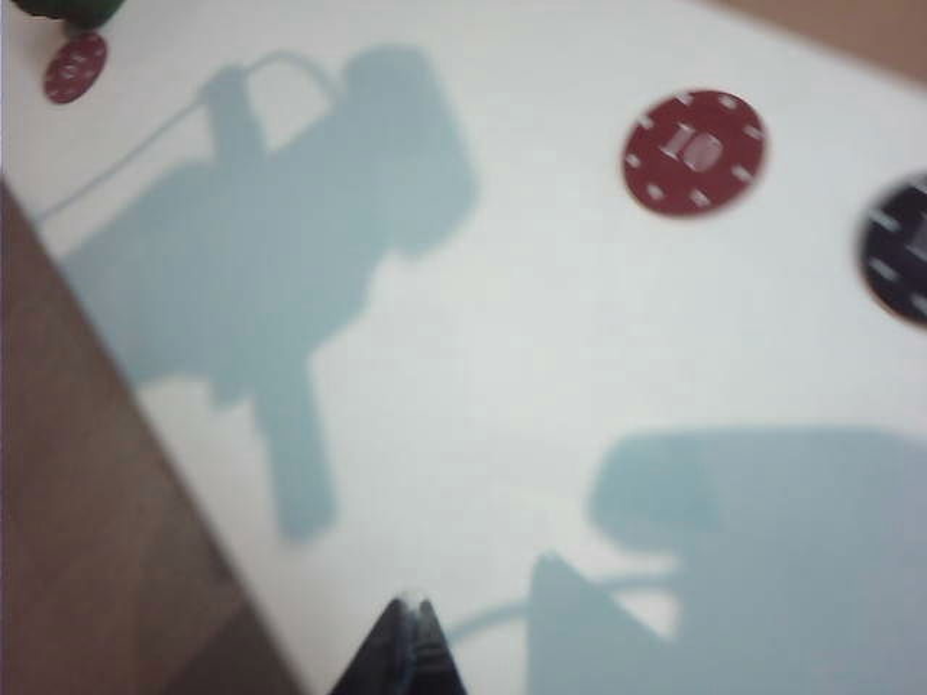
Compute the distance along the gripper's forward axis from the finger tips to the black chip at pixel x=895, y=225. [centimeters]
9.2 cm
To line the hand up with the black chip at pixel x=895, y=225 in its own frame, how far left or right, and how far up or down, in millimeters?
Right 110 mm, up 23 mm
